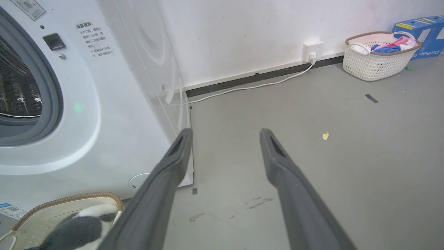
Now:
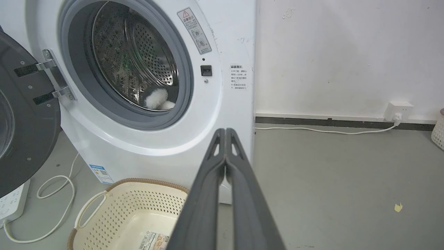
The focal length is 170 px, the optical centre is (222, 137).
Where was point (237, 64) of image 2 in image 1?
[83, 21]
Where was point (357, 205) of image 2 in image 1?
[293, 147]
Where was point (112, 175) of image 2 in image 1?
[25, 207]
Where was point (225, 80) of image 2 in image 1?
[81, 47]
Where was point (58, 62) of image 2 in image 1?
out of view
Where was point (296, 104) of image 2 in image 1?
[220, 66]
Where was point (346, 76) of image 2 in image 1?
[258, 24]
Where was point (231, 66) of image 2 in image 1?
[78, 26]
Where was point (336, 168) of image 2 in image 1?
[270, 119]
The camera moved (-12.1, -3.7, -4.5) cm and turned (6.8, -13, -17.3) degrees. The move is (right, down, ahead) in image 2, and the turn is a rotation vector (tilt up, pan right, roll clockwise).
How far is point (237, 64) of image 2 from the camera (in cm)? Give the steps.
In image 1: (83, 21)
Lens distortion: too large to triangulate
Depth ≈ 34.9 cm
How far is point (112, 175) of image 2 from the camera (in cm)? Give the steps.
In image 1: (25, 207)
Lens distortion: too large to triangulate
Depth ≈ 67.9 cm
